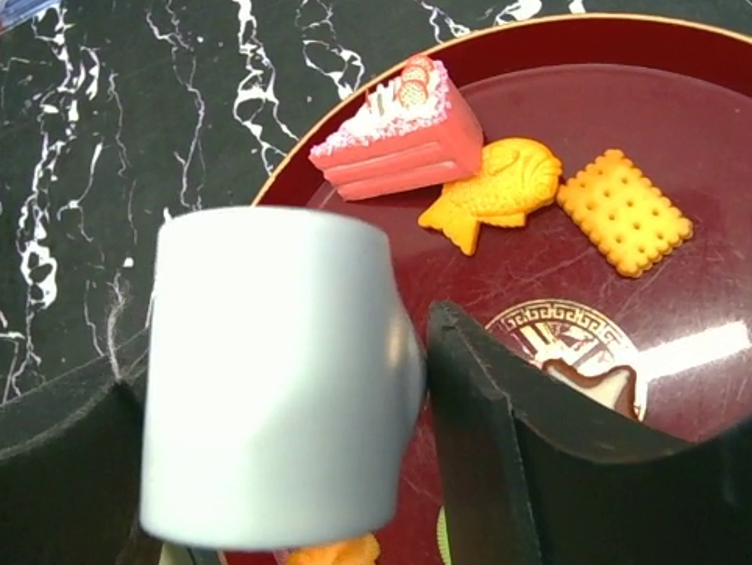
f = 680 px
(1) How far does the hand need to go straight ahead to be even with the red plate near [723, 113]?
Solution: 5.0 inches
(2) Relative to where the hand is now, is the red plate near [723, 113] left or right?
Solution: Right
